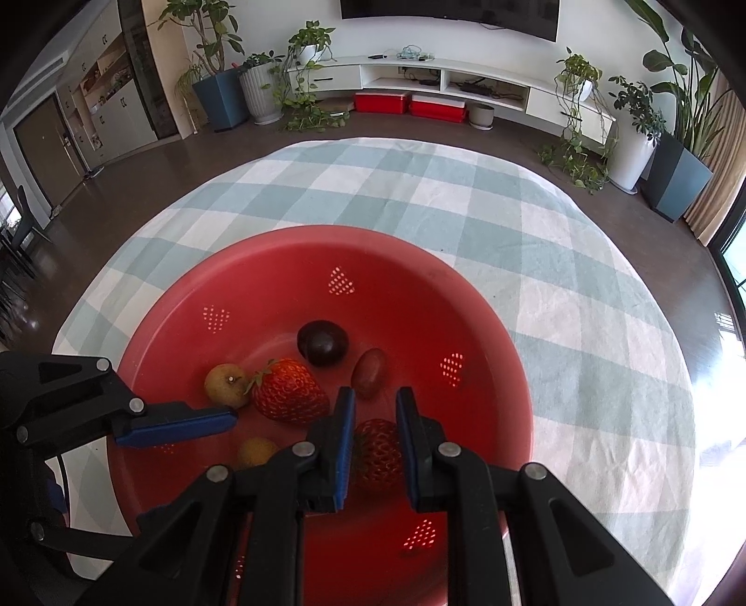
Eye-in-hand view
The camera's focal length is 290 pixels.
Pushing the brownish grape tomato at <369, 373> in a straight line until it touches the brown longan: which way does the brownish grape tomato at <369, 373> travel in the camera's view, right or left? left
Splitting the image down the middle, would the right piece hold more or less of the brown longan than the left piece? less
